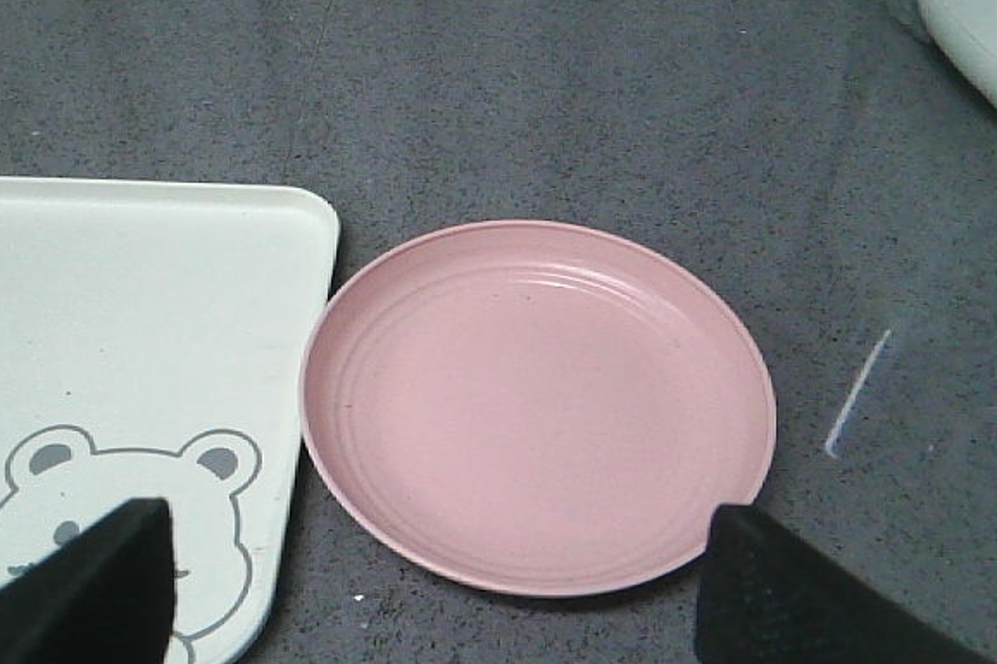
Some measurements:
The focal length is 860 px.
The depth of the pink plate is 38.3 centimetres.
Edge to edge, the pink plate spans 19.3 centimetres.
